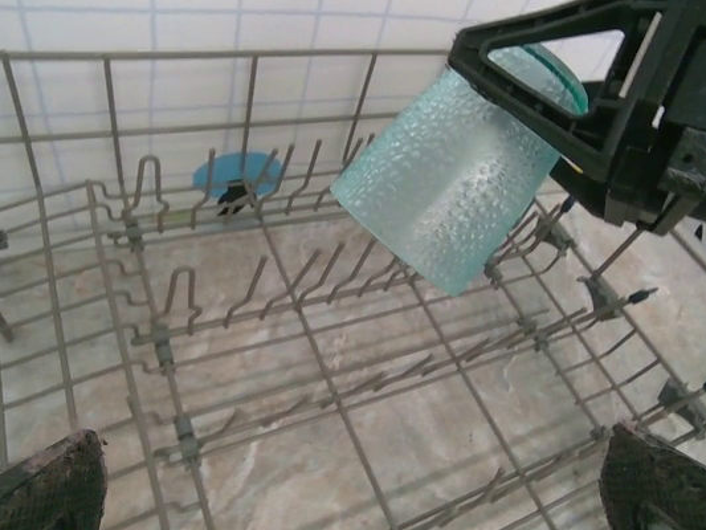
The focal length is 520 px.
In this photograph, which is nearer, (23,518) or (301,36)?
(23,518)

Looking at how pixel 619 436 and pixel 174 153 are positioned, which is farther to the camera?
pixel 174 153

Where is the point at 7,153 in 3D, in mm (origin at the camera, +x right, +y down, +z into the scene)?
(-267, -86, 397)

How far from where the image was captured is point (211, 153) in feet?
1.553

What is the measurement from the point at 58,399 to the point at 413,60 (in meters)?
0.410

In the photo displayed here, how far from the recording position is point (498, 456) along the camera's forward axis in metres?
0.419

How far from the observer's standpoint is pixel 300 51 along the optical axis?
1.412 feet

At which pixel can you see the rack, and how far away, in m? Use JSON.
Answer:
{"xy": [191, 60], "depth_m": 0.405}

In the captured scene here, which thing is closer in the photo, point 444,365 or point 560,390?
point 444,365

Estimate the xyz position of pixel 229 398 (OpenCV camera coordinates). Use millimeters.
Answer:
(-94, 102, 394)

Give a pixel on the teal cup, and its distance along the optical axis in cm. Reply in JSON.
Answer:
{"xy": [449, 182], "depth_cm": 21.3}

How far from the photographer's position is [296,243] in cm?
51.2

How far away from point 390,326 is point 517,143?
284 millimetres

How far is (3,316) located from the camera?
39.3 cm

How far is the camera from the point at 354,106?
50.3 cm

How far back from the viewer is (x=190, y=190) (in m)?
0.467

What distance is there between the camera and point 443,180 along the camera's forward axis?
0.213 metres

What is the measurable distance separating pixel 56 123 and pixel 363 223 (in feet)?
1.022

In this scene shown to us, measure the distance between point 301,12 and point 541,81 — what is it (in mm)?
270
